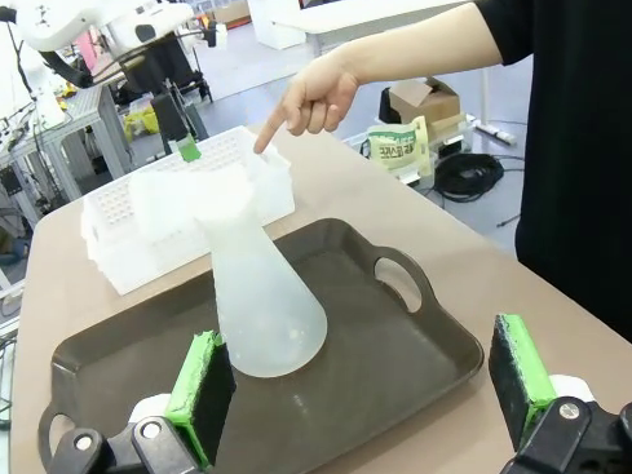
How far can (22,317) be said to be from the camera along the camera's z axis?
1.950 feet

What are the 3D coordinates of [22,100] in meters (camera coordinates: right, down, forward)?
(-1.832, -0.827, 2.428)

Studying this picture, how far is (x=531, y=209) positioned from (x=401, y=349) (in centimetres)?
22.6

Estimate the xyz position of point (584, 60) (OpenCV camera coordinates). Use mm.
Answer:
(229, -153, 337)

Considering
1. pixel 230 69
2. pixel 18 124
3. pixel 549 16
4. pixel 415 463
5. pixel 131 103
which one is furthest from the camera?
pixel 230 69

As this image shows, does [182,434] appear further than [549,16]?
No

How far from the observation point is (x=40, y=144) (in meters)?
2.006

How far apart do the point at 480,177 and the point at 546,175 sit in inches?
70.07

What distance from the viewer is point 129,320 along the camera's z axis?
50.5 cm

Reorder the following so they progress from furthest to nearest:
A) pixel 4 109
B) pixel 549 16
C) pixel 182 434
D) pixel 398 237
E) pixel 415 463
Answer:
pixel 4 109 > pixel 398 237 > pixel 549 16 > pixel 415 463 > pixel 182 434

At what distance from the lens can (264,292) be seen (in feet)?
1.239

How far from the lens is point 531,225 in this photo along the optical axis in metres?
0.500

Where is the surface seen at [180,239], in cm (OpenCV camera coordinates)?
(-17.2, 0.4, 57.8)

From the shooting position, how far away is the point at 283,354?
0.407m

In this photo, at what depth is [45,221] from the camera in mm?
832

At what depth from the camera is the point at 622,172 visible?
342mm

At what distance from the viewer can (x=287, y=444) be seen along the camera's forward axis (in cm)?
36.5

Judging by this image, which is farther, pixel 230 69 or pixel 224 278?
pixel 230 69

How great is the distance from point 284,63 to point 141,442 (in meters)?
4.883

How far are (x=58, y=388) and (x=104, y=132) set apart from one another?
2.090 meters

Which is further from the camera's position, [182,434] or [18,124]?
[18,124]

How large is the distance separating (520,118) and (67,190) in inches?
103.79

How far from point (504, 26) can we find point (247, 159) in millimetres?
457
